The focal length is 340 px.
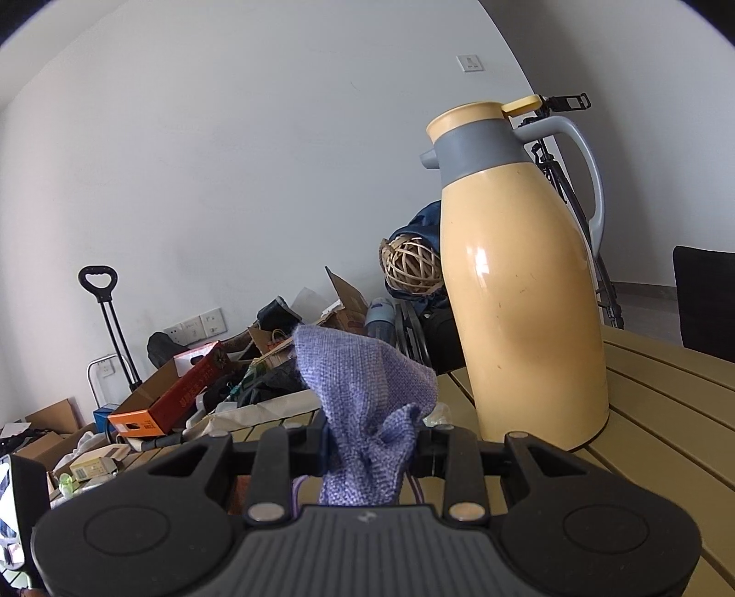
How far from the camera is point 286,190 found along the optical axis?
1.065 metres

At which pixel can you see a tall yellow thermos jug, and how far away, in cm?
[519, 285], 23.8 cm

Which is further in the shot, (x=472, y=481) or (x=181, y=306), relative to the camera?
(x=181, y=306)

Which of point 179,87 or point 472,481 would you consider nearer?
point 472,481

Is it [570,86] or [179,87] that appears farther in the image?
[570,86]

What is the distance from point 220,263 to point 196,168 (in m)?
0.383

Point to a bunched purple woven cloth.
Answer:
[363,391]

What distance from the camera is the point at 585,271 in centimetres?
24.0

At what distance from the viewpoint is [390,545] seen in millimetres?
48

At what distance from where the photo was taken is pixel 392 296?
1.043 meters

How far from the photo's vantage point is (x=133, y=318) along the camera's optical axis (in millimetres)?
1111

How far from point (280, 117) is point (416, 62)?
1.842ft

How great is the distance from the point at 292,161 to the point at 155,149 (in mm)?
593

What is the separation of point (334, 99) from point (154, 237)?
833 millimetres

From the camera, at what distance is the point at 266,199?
1.068m

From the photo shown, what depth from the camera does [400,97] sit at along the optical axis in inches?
40.19

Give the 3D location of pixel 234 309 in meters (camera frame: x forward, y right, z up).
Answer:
(1.125, -0.469, 0.075)

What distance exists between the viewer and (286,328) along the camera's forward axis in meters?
0.981

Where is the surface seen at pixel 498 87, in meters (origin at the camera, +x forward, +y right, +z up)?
(1.017, 0.507, 0.954)
